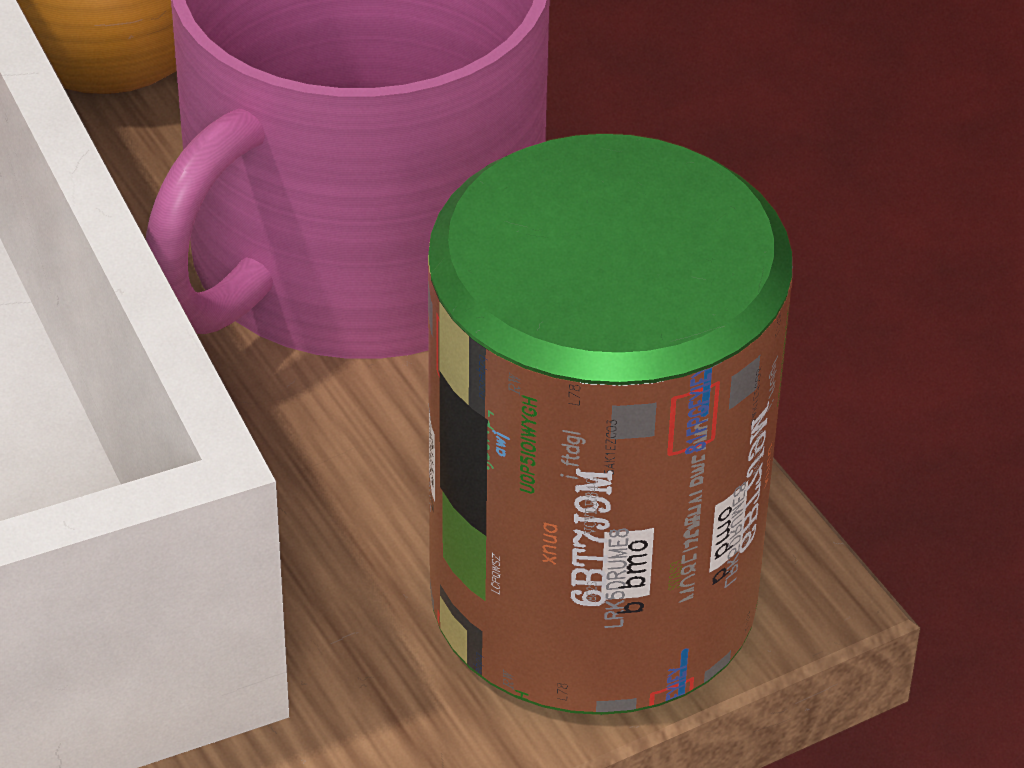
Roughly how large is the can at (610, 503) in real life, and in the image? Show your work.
Real size ≈ 12.6 cm
Edges: (610, 134), (610, 713)
Apparent size = 713 - 134 = 579 px
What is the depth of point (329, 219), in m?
0.723
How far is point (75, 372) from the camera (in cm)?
73.3
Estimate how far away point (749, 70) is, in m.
2.045
